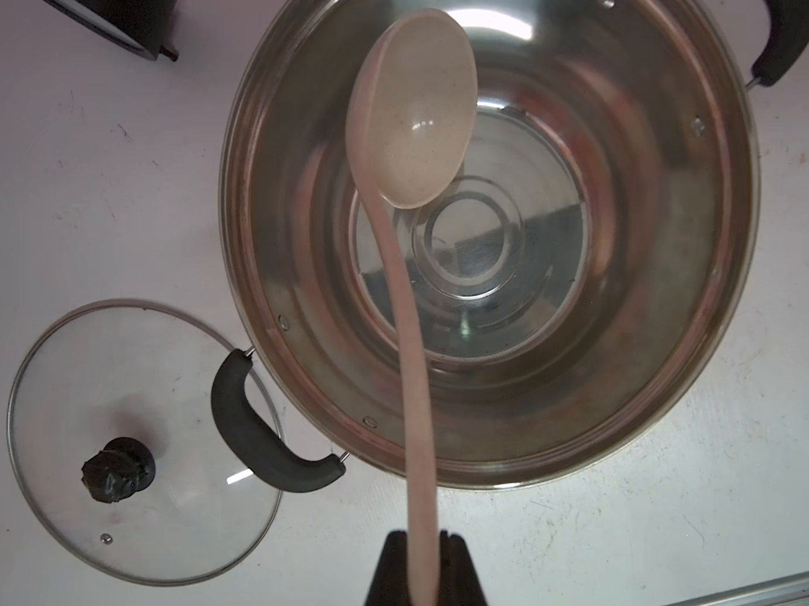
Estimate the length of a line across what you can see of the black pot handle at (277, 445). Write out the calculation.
True size ~ 7.8 cm
Opposite edges: (215, 376), (317, 489)
Size in pixels = sqrt((317 - 215)**2 + (489 - 376)**2) = 152 px
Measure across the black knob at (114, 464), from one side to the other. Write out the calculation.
True size ~ 4.1 cm
Opposite edges: (105, 445), (130, 495)
Size in pixels = sqrt((130 - 105)**2 + (495 - 445)**2) = 56 px
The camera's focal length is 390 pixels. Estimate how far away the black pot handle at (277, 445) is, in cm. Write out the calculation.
Depth = focal length * true size / size in pixels = 390 * 7.8 / 152 = 20.0 cm
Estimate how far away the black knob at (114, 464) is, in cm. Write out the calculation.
Depth = focal length * true size / size in pixels = 390 * 4.1 / 56 = 28.6 cm
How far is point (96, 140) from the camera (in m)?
0.31
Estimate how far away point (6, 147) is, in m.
0.31
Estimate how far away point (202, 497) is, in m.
0.36
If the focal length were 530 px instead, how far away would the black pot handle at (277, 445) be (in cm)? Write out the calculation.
Depth = focal length * true size / size in pixels = 530 * 7.8 / 152 = 27.2 cm
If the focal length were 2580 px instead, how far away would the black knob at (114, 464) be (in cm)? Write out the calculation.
Depth = focal length * true size / size in pixels = 2580 * 4.1 / 56 = 188.9 cm
